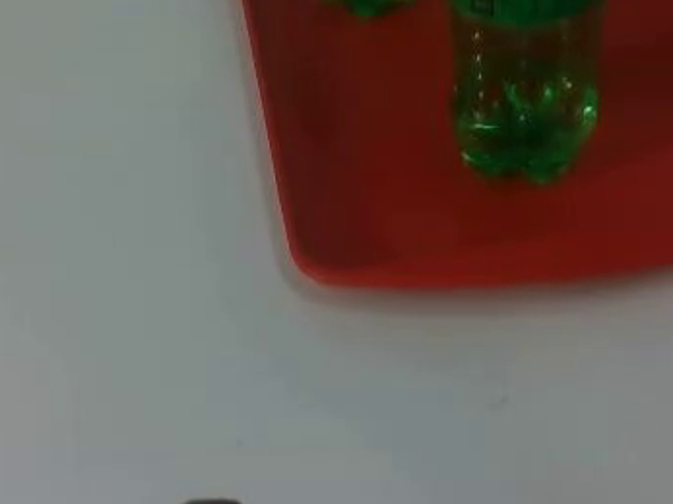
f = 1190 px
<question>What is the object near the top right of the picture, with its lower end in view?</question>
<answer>A green plastic bottle</answer>
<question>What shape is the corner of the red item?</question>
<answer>Rounded</answer>
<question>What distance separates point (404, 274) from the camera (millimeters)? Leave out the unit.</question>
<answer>485</answer>
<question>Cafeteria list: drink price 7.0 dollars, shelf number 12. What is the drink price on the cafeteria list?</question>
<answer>7.0 dollars</answer>
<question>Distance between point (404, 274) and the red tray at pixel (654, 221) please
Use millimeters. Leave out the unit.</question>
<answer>114</answer>
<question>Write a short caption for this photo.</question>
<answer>Green bottle on a red tray</answer>
